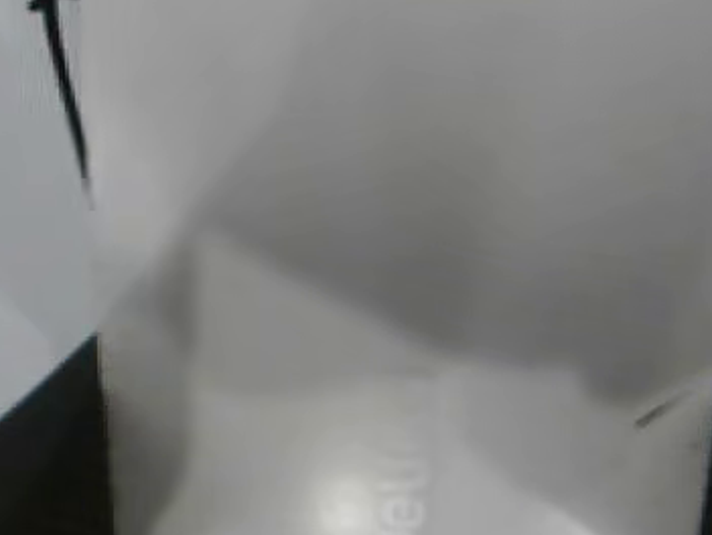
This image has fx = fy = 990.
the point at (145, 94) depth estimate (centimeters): 9
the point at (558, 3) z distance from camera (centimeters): 9
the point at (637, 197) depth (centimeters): 9
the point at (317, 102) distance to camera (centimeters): 9
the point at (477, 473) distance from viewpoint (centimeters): 10
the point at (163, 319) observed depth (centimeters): 10
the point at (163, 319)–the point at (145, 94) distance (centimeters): 2
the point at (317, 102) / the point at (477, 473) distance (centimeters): 4
